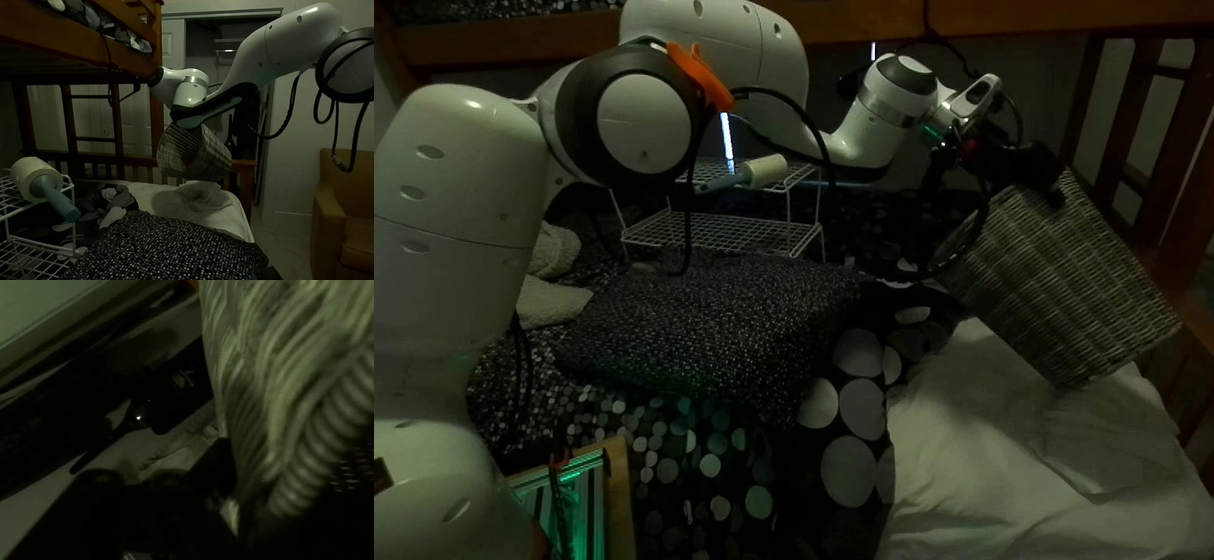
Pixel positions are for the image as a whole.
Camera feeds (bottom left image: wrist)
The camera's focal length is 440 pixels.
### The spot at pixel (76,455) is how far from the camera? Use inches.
67.5

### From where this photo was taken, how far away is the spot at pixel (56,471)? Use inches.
68.0

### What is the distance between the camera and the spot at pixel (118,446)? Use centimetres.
181.3

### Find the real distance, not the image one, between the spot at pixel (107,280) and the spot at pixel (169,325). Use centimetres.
68.5

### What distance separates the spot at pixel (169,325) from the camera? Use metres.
1.935

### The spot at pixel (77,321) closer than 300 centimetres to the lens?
yes

